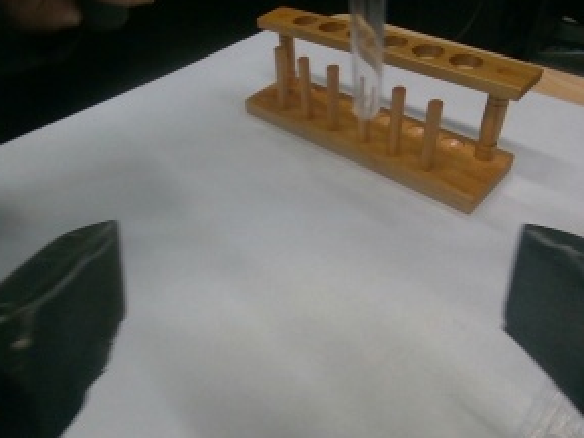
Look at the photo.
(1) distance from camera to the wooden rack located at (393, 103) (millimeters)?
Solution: About 321 mm.
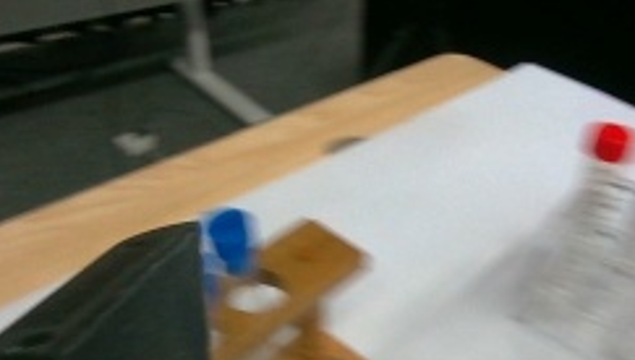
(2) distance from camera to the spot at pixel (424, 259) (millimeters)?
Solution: About 355 mm.
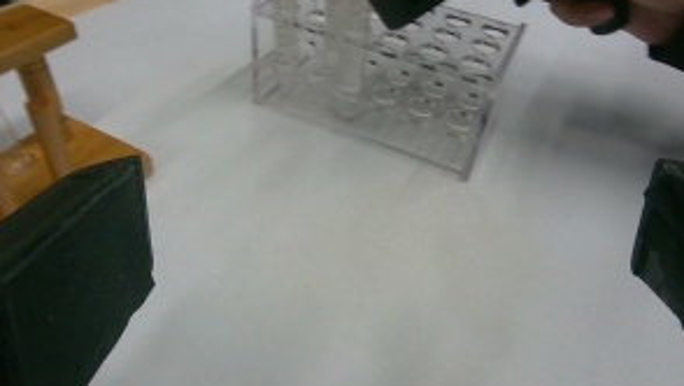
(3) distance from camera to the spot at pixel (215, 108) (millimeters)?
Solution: About 340 mm.
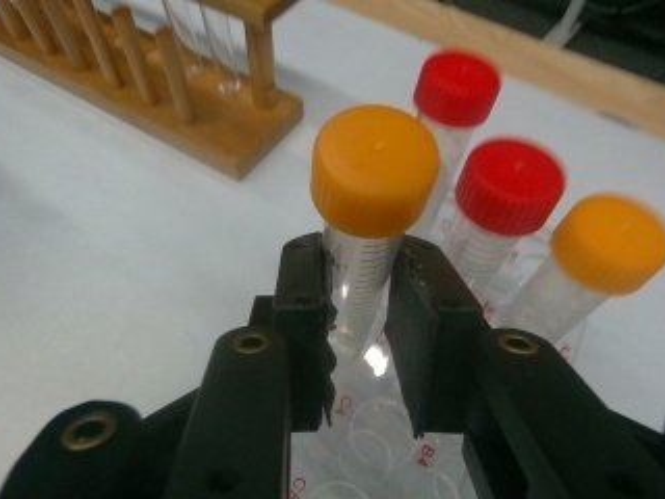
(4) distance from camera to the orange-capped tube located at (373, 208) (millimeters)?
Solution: About 58 mm.
